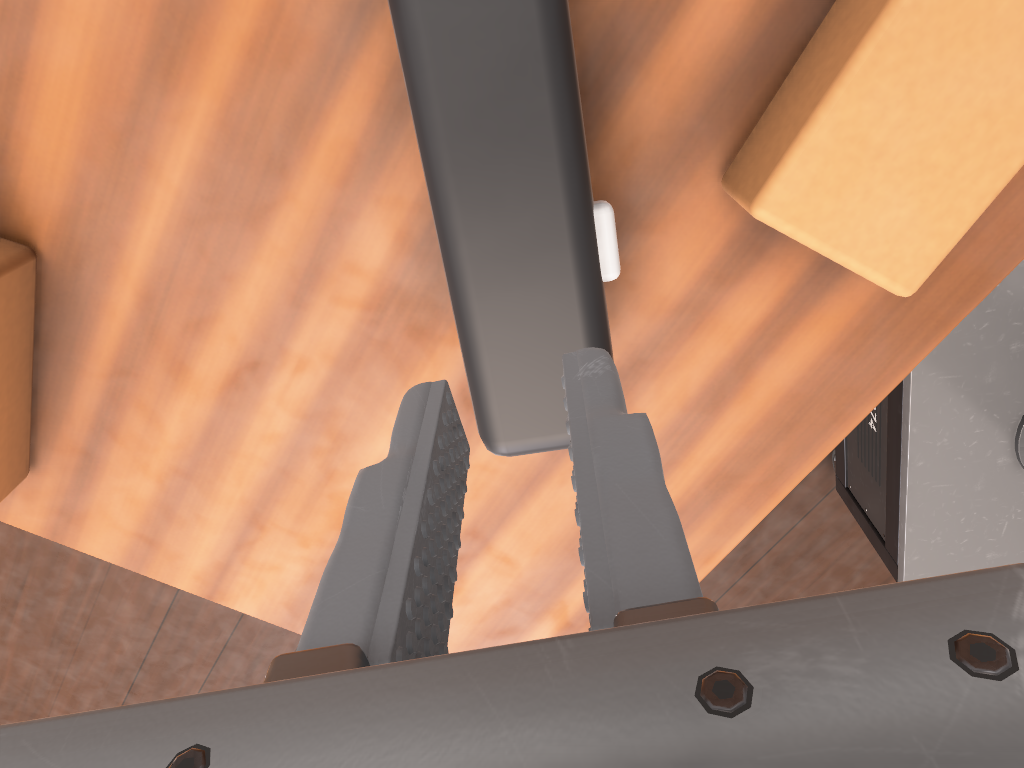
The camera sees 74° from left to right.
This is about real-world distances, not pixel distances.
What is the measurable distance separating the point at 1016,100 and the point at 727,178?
99mm

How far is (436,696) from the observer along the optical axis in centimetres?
6.5

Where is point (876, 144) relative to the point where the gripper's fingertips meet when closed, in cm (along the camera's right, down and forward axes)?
(12.9, -8.9, 8.8)

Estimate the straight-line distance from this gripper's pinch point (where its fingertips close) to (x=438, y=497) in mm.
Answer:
38

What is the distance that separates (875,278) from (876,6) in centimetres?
9.6

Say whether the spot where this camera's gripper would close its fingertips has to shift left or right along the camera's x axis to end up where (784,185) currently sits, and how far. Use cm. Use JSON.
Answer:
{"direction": "right", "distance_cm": 9.9}

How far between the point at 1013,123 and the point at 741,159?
91mm

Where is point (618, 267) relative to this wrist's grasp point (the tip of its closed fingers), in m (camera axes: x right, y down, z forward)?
(0.040, -0.049, 0.105)

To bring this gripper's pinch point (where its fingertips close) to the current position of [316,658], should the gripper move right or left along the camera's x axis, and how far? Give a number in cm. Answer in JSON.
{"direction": "left", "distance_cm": 2.5}

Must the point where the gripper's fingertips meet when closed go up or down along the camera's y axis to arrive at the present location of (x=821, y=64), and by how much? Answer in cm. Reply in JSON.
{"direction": "up", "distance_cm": 12.1}

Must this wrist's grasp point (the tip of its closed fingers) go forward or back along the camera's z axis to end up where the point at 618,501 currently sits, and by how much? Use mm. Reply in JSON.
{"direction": "back", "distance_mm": 54}

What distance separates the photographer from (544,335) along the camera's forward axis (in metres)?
0.259

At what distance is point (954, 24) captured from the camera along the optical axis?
0.224m

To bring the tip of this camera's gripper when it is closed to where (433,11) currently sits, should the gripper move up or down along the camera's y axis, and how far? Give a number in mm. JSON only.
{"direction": "up", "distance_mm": 125}

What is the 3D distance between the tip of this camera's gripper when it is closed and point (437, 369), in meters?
0.194

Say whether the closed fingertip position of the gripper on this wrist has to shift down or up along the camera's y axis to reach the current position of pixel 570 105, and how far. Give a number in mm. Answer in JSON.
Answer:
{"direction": "up", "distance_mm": 99}

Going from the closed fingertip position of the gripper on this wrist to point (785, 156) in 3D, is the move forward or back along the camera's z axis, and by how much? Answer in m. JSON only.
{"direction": "forward", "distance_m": 0.093}

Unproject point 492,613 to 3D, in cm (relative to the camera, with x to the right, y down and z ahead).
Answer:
(-1.2, 14.5, 43.0)

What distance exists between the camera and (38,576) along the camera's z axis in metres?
1.402

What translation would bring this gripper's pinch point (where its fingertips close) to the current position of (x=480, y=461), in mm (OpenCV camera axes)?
(-18, 38, 217)
